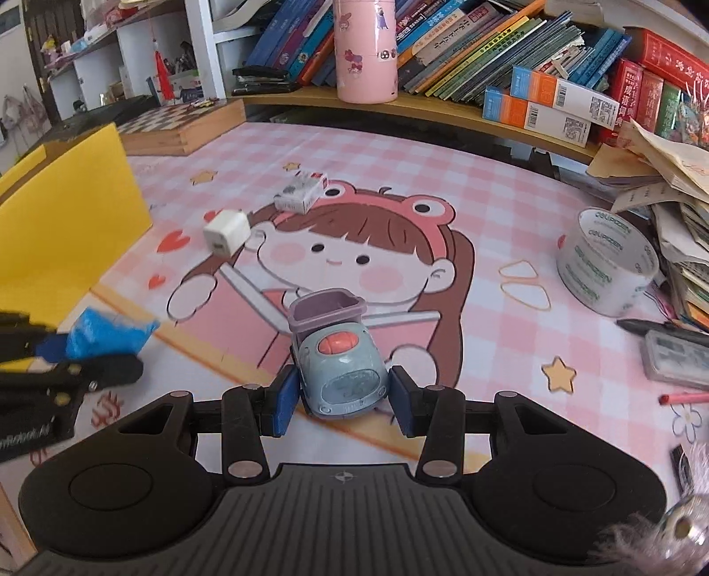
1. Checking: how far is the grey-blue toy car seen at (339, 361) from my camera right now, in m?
It's about 0.115 m away.
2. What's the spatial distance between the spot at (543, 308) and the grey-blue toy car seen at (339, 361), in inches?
Around 6.3 in, point to point.
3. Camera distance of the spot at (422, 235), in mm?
250 mm.
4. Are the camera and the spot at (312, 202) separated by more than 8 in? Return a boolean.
true
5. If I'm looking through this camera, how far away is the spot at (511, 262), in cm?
I'd say 22.6 cm.
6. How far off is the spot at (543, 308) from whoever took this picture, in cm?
Estimated at 19.5 cm.
